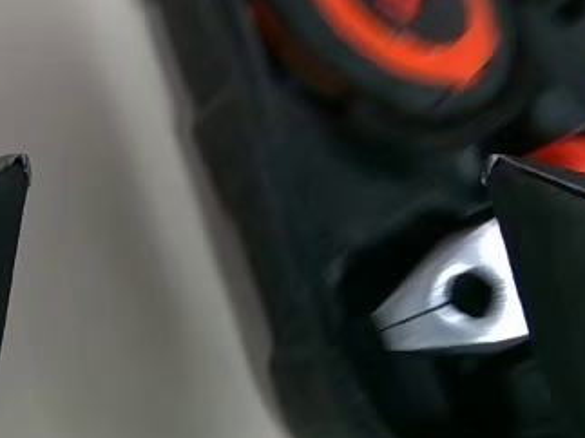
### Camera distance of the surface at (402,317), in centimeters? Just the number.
11.8

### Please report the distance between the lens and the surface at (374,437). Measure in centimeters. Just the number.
10.7

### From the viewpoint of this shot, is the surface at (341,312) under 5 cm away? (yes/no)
No.

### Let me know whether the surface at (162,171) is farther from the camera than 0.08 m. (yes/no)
Yes.

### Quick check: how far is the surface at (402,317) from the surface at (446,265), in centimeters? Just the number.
1.2

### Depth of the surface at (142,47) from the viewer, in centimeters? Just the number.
13.6

